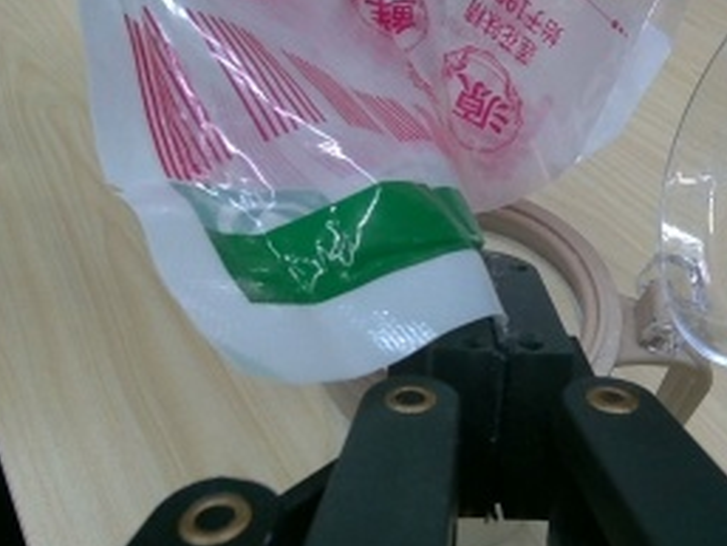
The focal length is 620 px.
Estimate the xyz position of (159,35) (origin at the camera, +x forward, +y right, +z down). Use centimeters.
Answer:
(8.2, -2.6, -3.1)

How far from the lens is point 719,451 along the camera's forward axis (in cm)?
22.0

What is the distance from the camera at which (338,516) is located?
0.055 meters

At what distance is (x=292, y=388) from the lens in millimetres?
242

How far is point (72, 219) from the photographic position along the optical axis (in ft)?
0.990

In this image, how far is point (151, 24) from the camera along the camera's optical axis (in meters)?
0.082

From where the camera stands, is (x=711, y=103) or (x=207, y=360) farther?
(x=207, y=360)

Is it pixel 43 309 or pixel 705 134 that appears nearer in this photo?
pixel 705 134

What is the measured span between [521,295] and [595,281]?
0.214ft

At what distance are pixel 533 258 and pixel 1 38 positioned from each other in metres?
0.387

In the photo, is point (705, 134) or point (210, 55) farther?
point (705, 134)

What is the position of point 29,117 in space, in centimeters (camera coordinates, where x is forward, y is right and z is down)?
(35.2, -18.1, -8.5)

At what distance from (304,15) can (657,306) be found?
0.343 feet

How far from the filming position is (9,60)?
0.389 meters

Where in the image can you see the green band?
[335, 244]

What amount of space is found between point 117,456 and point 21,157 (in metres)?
0.185

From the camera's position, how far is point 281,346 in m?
0.083

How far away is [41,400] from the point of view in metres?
0.242
